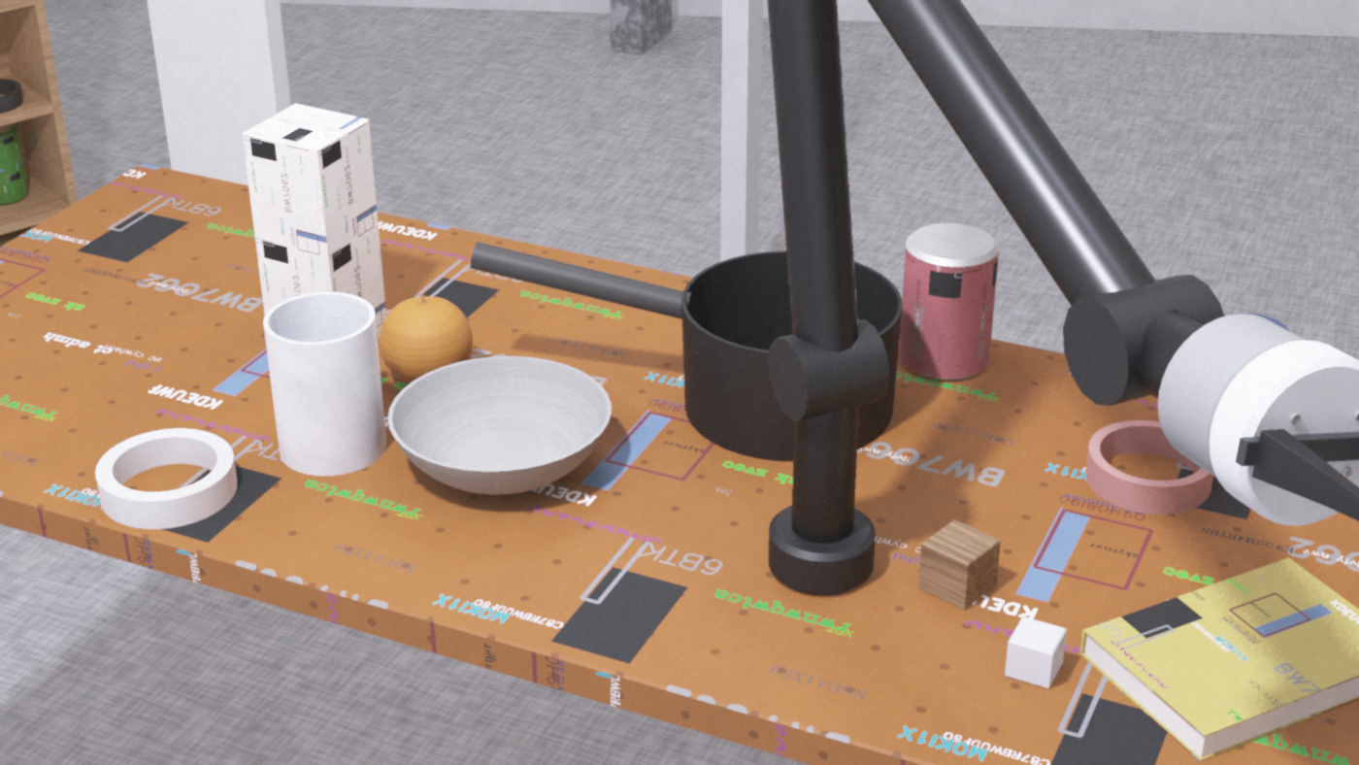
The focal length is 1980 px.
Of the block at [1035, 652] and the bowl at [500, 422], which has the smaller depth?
The block.

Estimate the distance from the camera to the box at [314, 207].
1.56 meters.

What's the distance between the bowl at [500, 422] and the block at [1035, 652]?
0.48 meters.

